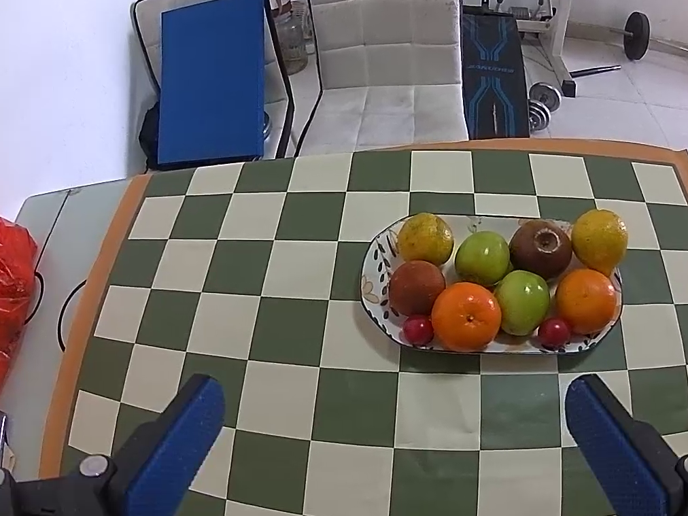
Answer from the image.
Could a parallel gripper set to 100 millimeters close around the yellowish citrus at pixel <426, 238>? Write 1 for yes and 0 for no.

1

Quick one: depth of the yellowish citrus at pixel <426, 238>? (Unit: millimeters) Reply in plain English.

The camera is separated from the yellowish citrus at pixel <426, 238> by 413 millimeters.

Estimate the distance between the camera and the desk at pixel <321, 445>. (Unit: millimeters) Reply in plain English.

Relative to the camera, the desk at pixel <321, 445> sits at a depth of 371 millimeters.

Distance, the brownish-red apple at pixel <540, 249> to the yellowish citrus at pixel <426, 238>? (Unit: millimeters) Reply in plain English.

The brownish-red apple at pixel <540, 249> and the yellowish citrus at pixel <426, 238> are 115 millimeters apart.

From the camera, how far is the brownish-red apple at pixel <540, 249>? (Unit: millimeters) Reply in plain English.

As far as I can tell, the brownish-red apple at pixel <540, 249> is 398 millimeters from the camera.

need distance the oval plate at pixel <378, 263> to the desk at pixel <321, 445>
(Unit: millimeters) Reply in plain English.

A string stretched from the oval plate at pixel <378, 263> to the desk at pixel <321, 445> would measure 200 millimeters.

